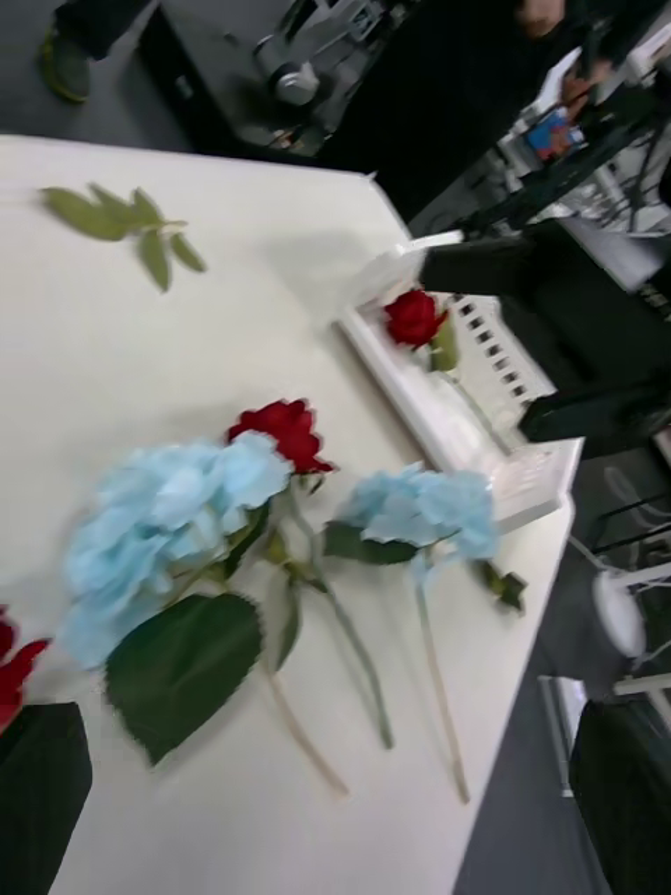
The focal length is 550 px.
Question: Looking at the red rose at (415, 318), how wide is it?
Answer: around 7.0 cm

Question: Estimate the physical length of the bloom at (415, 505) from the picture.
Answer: around 13.9 cm

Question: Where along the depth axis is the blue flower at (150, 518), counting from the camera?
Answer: around 31.6 cm

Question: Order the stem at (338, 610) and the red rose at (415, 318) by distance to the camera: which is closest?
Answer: the stem

